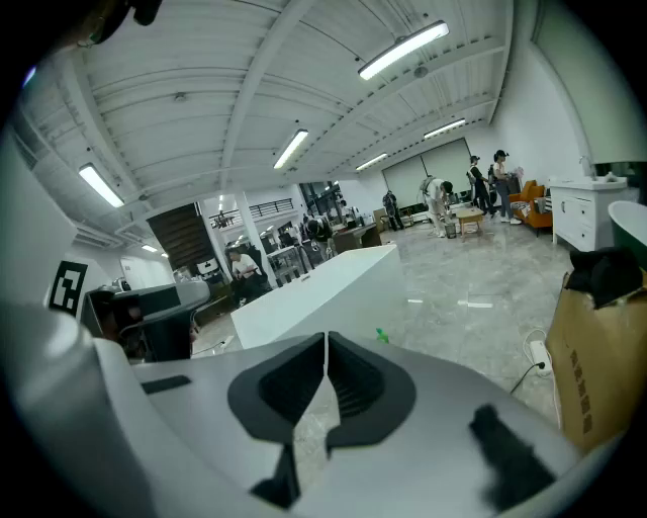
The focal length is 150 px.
Operator: In this image, which is closer: the point at [382, 144] or the point at [372, 237]? Return JSON.
Robot: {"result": "point at [372, 237]"}
Operator: Between the point at [365, 261] and the point at [238, 179], what's the distance, in metres? Return JSON.
Robot: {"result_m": 4.02}
Operator: What is the distance between the camera and the point at [460, 257], in metres? Return JSON.
Robot: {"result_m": 1.80}
Operator: Does the gap between the lens and the point at [238, 179] exceed 2 m? Return JSON.
Robot: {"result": true}
Operator: What's nearer the camera in this picture, the point at [246, 182] or the point at [373, 310]? Return JSON.
Robot: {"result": "point at [373, 310]"}
Operator: Give me the direct distance from the point at [373, 310] to the point at [460, 257]. Measure in metres. Return JSON.
Robot: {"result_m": 1.78}
